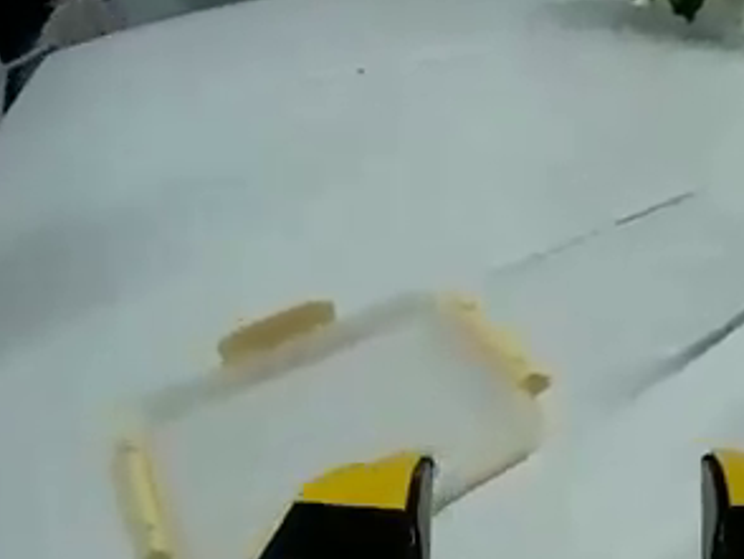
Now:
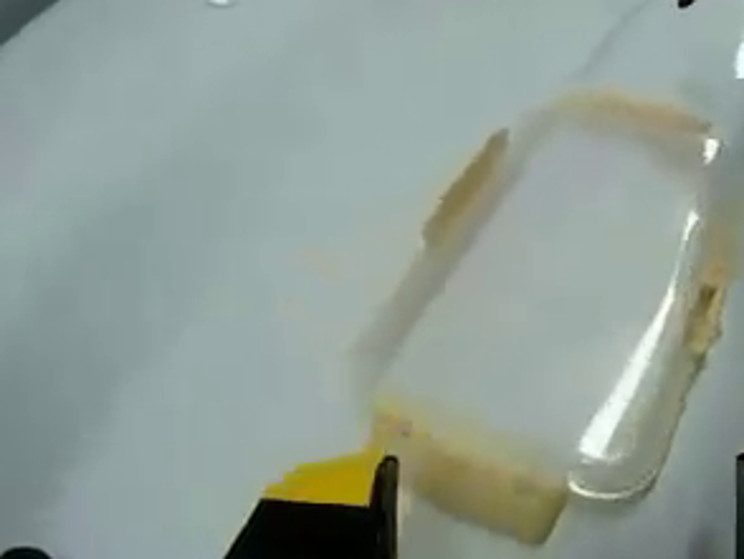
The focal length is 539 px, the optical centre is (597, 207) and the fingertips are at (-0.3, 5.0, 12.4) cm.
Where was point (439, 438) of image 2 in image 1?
[153, 482]
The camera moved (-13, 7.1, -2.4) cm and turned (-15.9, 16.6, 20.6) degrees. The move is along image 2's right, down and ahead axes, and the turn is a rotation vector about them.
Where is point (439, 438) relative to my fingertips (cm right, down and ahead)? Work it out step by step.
Match in image 1: (153, 482)
Lens distortion: too large to triangulate
Depth by eye ≈ 15.4 cm
Right of the camera ≈ -5.0 cm
Down from the camera ≈ 7.3 cm
Offset = (right, down, depth) - fingertips = (-5.0, 7.3, 15.4) - (-0.3, 5.0, 12.4) = (-4.7, 2.3, 3.0) cm
Is that point where the fingertips would close? no
